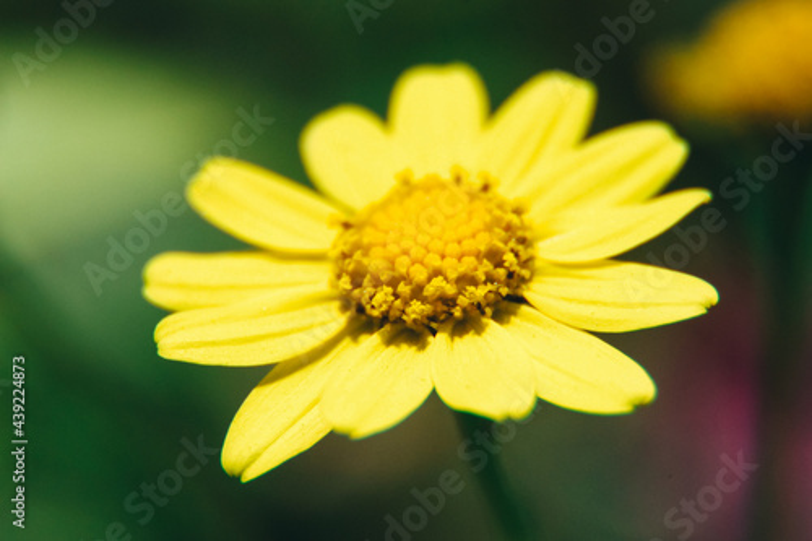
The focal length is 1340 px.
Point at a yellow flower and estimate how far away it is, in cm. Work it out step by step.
Pixel: (432, 265)
Opposite edges: (159, 333), (705, 197)
Span in the image = √((705 − 159)² + (333 − 197)²) = 563 px
Real span ≈ 3.5 cm
Distance from the camera = focal length × real span ÷ span in the image = 1340 × 3.5 ÷ 563 = 8.3 cm
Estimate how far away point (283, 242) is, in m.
0.088
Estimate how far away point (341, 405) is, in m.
0.074
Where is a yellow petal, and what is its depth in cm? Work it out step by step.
Pixel: (619, 296)
Opposite edges: (525, 293), (718, 298)
Span in the image = √((718 − 525)² + (298 − 293)²) = 193 px
Real span ≈ 1.1 cm
Distance from the camera = focal length × real span ÷ span in the image = 1340 × 1.1 ÷ 193 = 7.6 cm
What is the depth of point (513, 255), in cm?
8.2
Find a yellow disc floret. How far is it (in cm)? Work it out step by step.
Pixel: (432, 251)
Opposite edges: (335, 270), (528, 233)
Span in the image = √((528 − 335)² + (270 − 233)²) = 197 px
Real span ≈ 1.2 cm
Distance from the camera = focal length × real span ÷ span in the image = 1340 × 1.2 ÷ 197 = 8.2 cm
